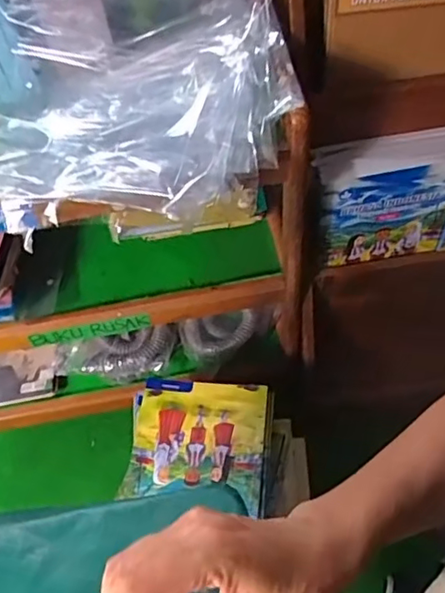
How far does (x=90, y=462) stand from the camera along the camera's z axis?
1243 mm

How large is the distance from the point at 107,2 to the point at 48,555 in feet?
2.073

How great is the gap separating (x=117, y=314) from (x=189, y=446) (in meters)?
0.239

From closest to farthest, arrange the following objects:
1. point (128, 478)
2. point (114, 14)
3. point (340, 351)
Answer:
point (114, 14)
point (128, 478)
point (340, 351)

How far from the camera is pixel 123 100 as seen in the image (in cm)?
71.1

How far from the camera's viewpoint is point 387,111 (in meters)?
0.786

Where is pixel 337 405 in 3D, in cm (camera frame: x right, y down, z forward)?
(22.1, 21.1, 110.6)

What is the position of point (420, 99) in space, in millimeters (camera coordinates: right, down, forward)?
(262, -260, 762)

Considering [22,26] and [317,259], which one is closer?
[22,26]

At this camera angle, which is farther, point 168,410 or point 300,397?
point 300,397

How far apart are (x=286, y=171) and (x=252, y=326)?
0.511 m

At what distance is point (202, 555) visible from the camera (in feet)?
0.839

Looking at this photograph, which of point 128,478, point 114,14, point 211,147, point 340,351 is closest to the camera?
point 211,147

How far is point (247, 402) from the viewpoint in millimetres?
932

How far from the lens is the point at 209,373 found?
1136 millimetres

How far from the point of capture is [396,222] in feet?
2.857

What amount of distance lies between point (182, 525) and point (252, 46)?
1.882 ft

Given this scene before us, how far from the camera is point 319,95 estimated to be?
2.490 ft

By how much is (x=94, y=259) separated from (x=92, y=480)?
1.834ft

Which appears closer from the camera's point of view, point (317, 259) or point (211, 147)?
point (211, 147)

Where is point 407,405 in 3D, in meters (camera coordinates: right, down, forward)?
(0.351, 0.206, 1.081)

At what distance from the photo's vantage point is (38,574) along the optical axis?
1.294 feet

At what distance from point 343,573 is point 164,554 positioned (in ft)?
0.313
